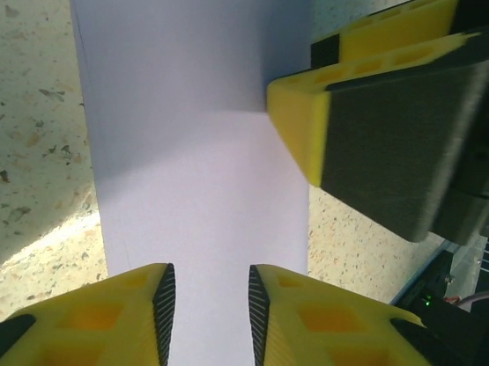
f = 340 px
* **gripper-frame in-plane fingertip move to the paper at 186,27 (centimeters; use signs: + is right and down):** [-1.0, -5.8]
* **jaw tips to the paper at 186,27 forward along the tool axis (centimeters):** 5.9
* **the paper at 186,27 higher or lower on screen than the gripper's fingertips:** higher
